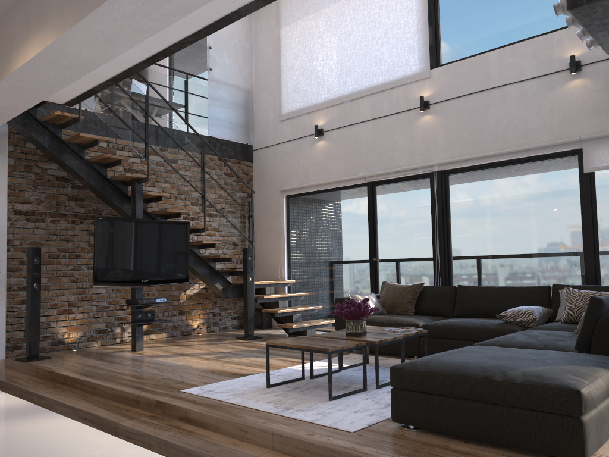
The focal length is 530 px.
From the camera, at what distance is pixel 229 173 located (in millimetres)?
8265

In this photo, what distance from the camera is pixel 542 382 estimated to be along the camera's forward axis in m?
2.43

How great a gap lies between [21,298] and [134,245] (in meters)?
1.40

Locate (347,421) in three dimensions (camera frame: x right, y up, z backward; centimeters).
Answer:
(25, -107, -306)

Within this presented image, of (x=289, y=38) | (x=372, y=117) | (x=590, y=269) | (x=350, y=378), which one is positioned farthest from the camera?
(x=289, y=38)

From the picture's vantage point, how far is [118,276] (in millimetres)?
5801

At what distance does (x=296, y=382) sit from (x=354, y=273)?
10.6ft

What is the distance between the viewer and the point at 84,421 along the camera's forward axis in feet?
12.7

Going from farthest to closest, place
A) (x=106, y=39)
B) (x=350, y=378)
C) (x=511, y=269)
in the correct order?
(x=511, y=269), (x=350, y=378), (x=106, y=39)

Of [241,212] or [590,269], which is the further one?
[241,212]

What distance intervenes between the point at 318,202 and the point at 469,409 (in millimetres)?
5316

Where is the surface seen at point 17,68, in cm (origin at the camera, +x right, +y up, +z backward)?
(-184, 108, -338)

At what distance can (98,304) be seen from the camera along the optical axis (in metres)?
6.58

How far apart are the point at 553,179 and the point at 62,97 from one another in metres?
5.10

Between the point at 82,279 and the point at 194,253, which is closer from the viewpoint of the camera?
the point at 82,279

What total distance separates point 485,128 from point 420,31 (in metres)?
1.58

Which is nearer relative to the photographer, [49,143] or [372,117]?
[49,143]

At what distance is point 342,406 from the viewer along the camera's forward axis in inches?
134

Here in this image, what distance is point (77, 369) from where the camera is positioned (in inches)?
196

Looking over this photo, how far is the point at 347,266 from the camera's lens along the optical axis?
7332mm

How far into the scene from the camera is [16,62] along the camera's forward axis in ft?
11.2

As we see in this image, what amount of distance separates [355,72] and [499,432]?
5693 millimetres

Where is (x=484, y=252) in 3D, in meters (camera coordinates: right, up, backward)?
(2.05, -0.18, -6.01)
